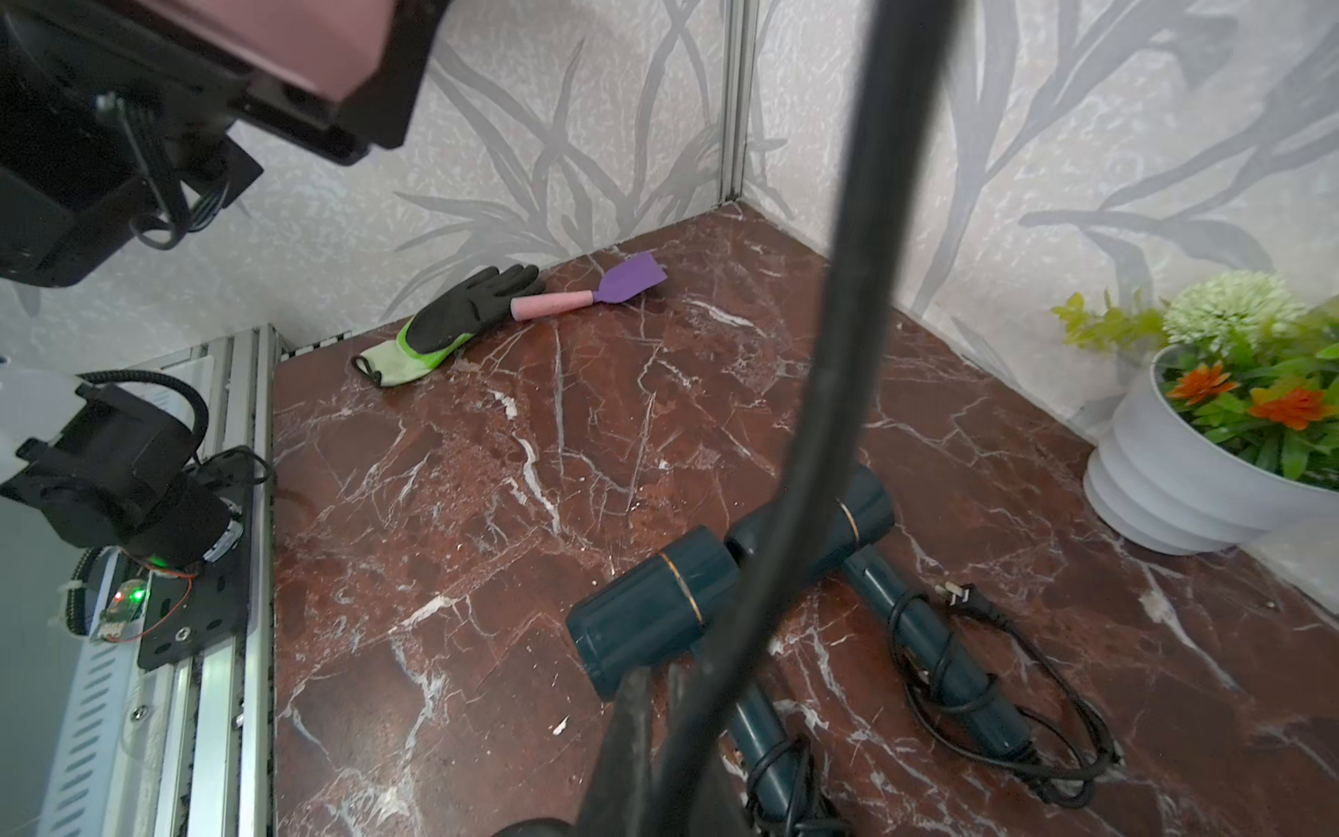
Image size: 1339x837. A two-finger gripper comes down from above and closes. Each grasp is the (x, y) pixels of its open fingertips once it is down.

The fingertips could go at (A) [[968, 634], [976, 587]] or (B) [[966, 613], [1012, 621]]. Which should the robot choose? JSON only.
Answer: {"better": "A", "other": "finger_hits_object"}

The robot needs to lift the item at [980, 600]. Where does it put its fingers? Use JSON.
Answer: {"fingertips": [[968, 643], [983, 583]]}

